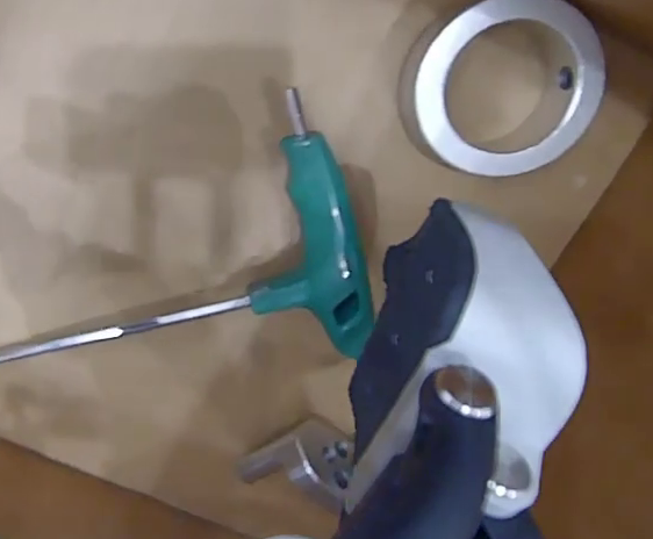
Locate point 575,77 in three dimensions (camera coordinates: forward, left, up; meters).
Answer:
(0.173, -0.069, 0.054)

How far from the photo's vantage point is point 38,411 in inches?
7.91

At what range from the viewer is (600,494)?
0.17m

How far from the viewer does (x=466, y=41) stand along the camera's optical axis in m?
0.16

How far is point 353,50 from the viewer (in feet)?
0.56

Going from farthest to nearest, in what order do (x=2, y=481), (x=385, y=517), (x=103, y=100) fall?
(x=2, y=481) → (x=103, y=100) → (x=385, y=517)

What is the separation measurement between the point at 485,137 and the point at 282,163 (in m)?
0.06

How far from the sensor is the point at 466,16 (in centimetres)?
16.1

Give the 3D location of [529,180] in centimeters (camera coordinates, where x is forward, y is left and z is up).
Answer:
(19.9, -6.3, 2.9)

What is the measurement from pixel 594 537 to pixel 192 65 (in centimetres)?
16.7

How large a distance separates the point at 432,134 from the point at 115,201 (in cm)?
10.1

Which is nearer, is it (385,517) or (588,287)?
(385,517)

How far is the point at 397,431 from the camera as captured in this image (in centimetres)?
8.6

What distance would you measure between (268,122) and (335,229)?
0.04m

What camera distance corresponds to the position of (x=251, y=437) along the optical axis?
0.721ft

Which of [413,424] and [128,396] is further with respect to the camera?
[128,396]

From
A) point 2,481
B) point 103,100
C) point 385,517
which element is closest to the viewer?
point 385,517

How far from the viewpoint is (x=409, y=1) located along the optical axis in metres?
0.17

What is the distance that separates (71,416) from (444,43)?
0.597 ft

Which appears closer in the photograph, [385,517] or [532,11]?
[385,517]

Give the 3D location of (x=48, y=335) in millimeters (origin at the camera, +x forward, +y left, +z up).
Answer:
(190, 101, -26)

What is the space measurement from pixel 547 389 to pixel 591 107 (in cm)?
11.5

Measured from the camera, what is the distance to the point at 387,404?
3.71 inches
